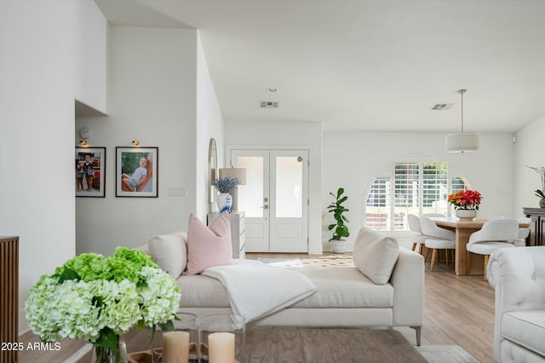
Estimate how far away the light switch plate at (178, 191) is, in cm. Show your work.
Opposite edges: (168, 191), (185, 191)
Physical span ≈ 19.4 cm
Apparent span = 185 - 168 = 17 px
Focal length ≈ 480 px
Depth = focal length × physical span / apparent span = 480 × 19.4 / 17 = 547.8 cm
